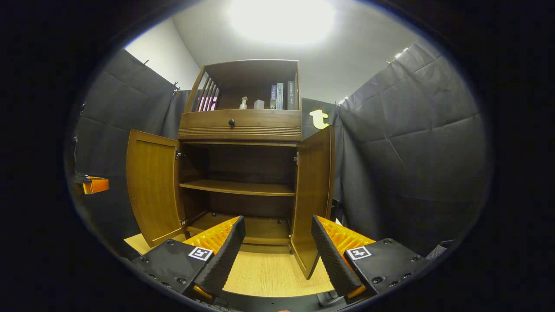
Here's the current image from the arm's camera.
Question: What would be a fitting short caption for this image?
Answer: Robot gripper facing an open wooden cabinet

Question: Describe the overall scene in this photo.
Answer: A brown wooden cabinet stands with its two lower doors swung open, showing a mostly empty interior with a shelf. A few small items sit in its open top compartment, and dark cloth hangs on both sides under a bright ceiling light. Two black-and-orange gripper fingers reach in from the bottom of the fisheye view.

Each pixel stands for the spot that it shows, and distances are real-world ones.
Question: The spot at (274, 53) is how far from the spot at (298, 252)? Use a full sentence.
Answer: A string stretched from the spot at (298, 252) to the spot at (274, 53) would measure 80.0 in.

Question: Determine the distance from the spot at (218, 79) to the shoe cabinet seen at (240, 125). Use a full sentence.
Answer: The straight-line distance between the spot at (218, 79) and the shoe cabinet seen at (240, 125) is 23.5 in.

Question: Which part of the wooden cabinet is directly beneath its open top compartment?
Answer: A drawer with a dark knob

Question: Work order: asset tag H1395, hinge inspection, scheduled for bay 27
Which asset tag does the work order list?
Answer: H1395

